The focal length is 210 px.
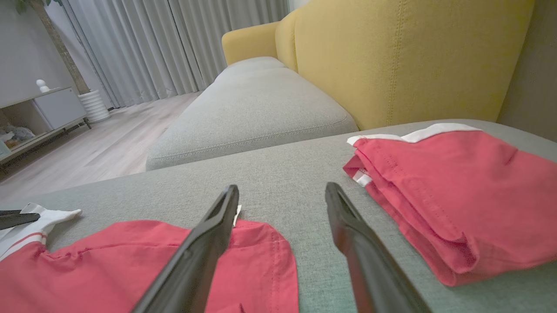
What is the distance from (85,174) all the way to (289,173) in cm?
168.6

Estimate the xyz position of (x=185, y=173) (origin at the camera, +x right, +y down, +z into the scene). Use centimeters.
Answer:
(-14.0, 0.0, 32.3)

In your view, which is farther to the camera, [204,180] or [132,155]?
[132,155]

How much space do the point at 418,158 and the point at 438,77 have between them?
1.148ft

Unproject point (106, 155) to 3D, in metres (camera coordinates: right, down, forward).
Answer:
(-1.305, -0.140, 1.595)

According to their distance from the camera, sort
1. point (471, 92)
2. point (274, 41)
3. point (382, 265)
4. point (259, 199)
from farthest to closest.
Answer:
point (274, 41) → point (471, 92) → point (259, 199) → point (382, 265)

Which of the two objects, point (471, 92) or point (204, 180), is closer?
point (204, 180)

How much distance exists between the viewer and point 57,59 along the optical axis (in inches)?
97.26

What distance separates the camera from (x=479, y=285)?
0.127m

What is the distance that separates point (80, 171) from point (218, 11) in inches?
107.58

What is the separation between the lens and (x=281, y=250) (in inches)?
6.30

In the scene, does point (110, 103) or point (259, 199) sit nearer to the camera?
point (259, 199)

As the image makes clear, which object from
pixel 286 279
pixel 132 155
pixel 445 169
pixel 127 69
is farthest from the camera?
pixel 127 69

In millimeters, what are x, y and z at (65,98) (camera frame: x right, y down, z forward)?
(-2254, -805, 2175)

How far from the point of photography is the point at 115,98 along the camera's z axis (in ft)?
10.843

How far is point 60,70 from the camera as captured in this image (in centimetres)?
249.7

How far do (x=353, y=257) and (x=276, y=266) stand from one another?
90 millimetres

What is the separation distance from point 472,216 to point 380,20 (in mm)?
440

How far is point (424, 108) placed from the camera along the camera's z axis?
1.470ft

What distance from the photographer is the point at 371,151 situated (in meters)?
0.198

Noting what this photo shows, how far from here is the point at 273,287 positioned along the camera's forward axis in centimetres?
14.3

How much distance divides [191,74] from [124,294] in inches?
146.68

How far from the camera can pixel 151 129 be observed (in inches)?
77.31
